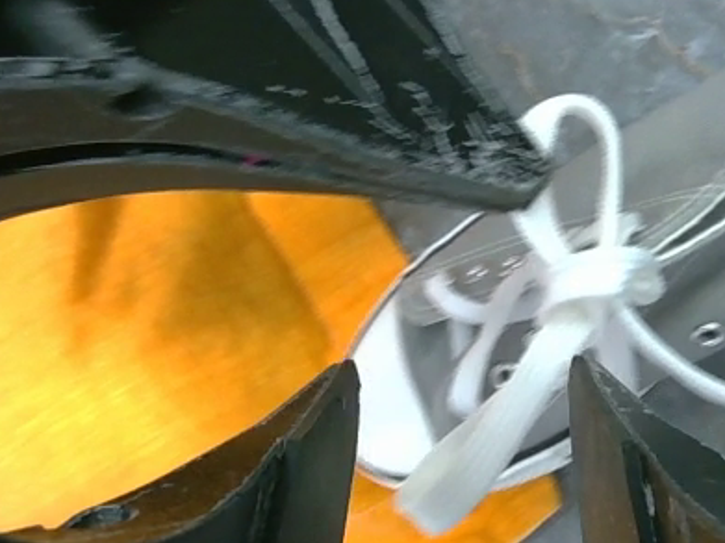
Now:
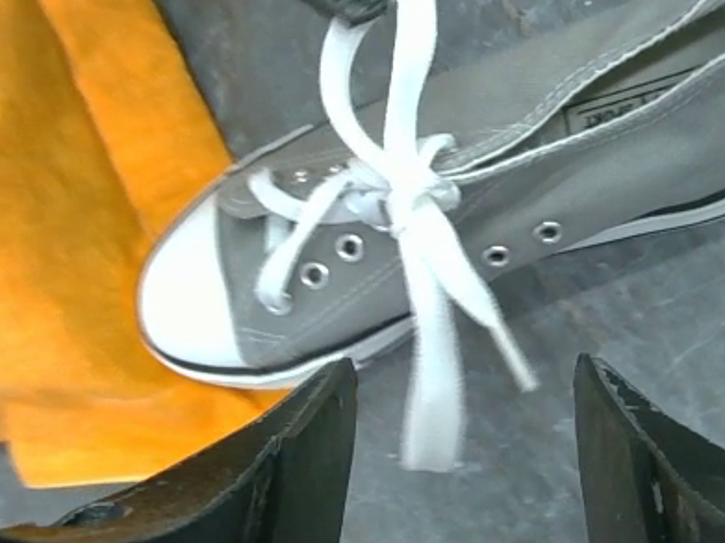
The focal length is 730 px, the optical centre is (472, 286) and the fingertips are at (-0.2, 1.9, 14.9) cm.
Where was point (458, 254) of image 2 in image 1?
[654, 341]
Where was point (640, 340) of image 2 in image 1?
out of view
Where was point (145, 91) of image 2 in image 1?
[317, 203]
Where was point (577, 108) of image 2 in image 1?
out of view
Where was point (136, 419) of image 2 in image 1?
[365, 534]
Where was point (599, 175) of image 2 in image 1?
out of view
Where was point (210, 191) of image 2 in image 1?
[389, 296]
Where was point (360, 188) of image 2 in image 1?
[542, 284]
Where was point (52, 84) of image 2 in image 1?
[232, 215]
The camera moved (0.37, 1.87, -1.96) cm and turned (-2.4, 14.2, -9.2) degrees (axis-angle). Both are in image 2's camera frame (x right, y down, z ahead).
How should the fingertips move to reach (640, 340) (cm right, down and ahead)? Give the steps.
In image 1: out of view, so can't triangulate
Depth by eye ≈ 23.5 cm
Right of the camera = (x - centre x) * depth / focal length = (640 - 472) * 23.5 / 730 = 5.4 cm
Down from the camera = (y - centre y) * depth / focal length = (340 - 286) * 23.5 / 730 = 1.7 cm
Offset = (right, down, depth) - fingertips = (5.4, 1.7, 23.5) - (-0.2, 1.9, 14.9) = (5.6, -0.2, 8.6) cm
Would closing now pinch that exact spot? no
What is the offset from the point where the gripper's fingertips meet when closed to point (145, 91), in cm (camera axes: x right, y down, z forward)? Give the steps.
In image 1: (317, 203)
Lens distortion: small, but there's too little parallax to triangulate reliably
Depth by eye ≈ 31.3 cm
Right of the camera ≈ -14.2 cm
Down from the camera ≈ -8.4 cm
Offset = (right, down, depth) - fingertips = (-14.2, -8.4, 31.3) - (-0.2, 1.9, 14.9) = (-14.0, -10.3, 16.4) cm
Would closing now pinch that exact spot? no
